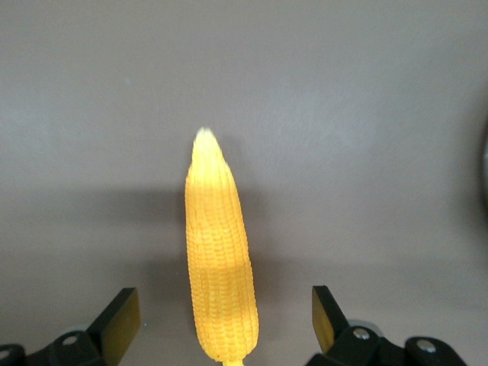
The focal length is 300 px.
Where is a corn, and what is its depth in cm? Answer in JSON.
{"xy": [219, 263], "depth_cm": 21.0}
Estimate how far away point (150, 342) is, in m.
0.258
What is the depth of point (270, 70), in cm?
24.0
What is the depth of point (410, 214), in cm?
24.6
